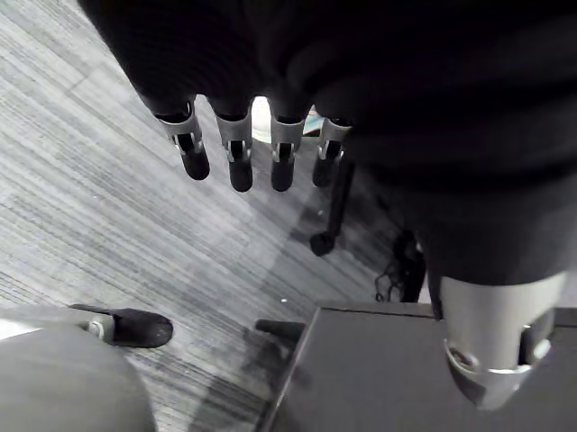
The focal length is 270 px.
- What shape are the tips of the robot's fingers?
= rounded
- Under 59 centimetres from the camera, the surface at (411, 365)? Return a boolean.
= True
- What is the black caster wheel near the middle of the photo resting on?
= the grey floor
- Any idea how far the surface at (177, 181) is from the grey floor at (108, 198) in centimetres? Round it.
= 13
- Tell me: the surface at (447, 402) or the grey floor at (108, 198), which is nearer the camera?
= surface at (447, 402)
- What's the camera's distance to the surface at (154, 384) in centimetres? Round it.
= 51
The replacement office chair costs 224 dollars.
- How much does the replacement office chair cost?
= 224 dollars
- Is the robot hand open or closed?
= open
